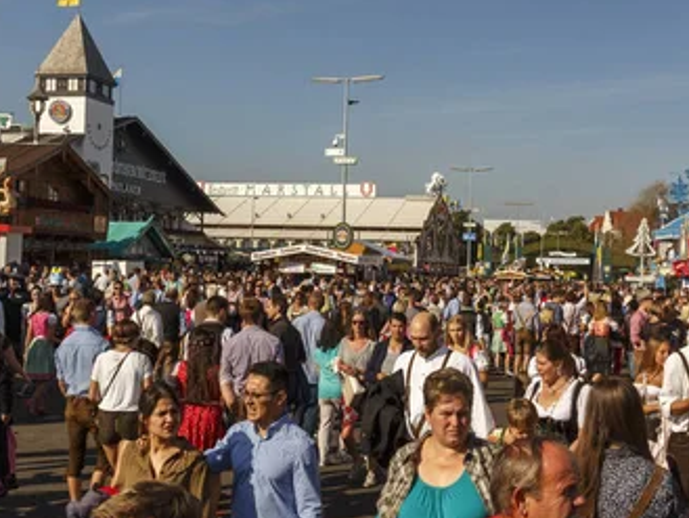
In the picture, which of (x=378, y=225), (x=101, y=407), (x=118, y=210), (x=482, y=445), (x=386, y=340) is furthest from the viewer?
(x=378, y=225)

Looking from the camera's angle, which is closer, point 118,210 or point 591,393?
point 591,393

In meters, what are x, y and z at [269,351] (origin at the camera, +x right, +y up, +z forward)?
(-0.65, -0.79, 8.49)

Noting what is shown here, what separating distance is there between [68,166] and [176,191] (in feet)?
51.3

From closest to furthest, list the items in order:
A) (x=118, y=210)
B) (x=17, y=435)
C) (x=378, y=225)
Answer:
(x=17, y=435) < (x=118, y=210) < (x=378, y=225)

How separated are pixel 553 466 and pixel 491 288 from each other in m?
28.3

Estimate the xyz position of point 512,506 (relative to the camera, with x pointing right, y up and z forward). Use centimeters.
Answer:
(48, -71, 283)

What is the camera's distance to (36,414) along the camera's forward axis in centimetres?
1366

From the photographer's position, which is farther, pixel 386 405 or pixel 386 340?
pixel 386 340

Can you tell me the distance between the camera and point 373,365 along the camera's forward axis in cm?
940

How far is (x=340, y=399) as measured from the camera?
1031 centimetres

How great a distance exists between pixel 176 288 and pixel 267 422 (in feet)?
45.4

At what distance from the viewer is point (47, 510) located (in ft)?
28.5

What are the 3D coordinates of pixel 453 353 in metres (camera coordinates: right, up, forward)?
(0.76, -0.65, 6.84)

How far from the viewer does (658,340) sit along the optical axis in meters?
7.56

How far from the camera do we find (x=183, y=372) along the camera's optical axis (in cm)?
844

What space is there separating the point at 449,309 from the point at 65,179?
947 inches

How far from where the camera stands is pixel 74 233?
124ft

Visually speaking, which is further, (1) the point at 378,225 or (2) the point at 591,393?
(1) the point at 378,225

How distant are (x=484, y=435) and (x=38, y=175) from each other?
32563mm

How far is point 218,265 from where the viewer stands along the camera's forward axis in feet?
162

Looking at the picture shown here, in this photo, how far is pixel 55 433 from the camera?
1235cm

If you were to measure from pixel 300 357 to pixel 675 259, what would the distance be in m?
27.2
